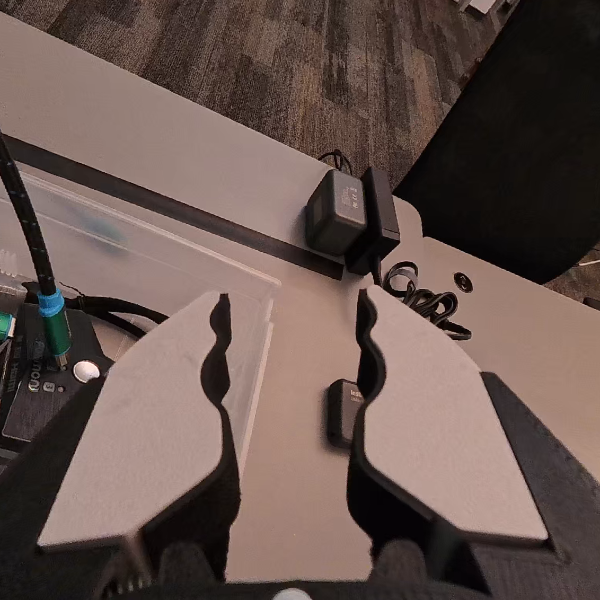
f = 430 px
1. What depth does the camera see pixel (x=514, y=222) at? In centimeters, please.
Approx. 79.6cm.
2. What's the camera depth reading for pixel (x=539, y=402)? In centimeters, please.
Approx. 55.9cm.
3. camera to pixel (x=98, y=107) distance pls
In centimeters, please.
Approx. 44.5cm.
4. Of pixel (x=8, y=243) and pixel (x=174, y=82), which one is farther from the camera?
Pixel (x=174, y=82).
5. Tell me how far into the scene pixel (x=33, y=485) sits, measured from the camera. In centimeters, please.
Approx. 6.8cm.
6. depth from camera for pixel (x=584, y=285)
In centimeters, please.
Approx. 221.1cm.
